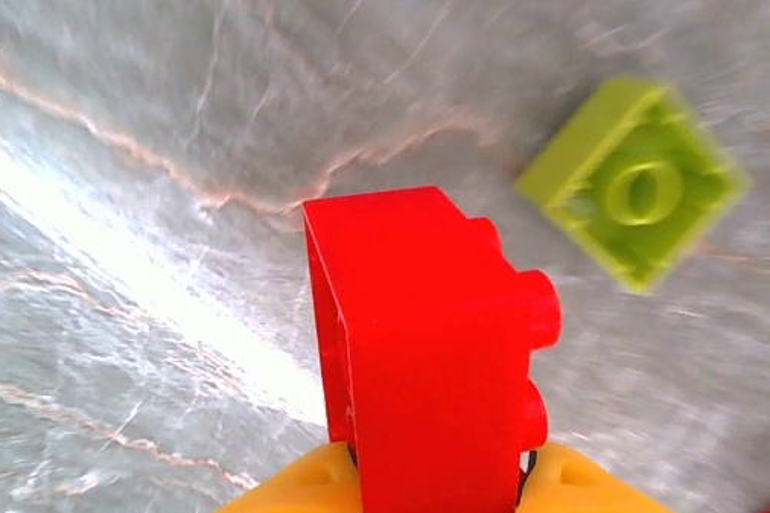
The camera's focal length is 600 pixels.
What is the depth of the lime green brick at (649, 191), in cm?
12.6
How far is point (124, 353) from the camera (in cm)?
13.0
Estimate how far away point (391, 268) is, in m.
0.07
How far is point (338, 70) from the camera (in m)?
0.12
